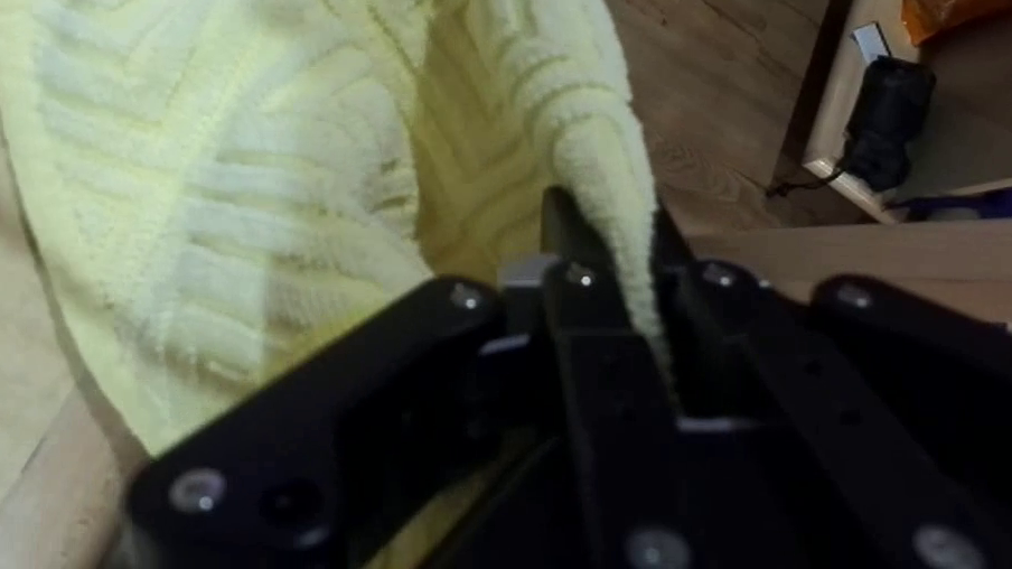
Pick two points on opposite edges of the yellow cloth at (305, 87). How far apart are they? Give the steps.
True span ~ 13.5 cm
Opposite edges: (12, 156), (609, 17)
Apparent span = sqrt((609 - 12)**2 + (156 - 17)**2) = 613 px
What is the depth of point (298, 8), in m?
0.208
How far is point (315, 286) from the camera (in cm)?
18.0
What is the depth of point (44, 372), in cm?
18.0
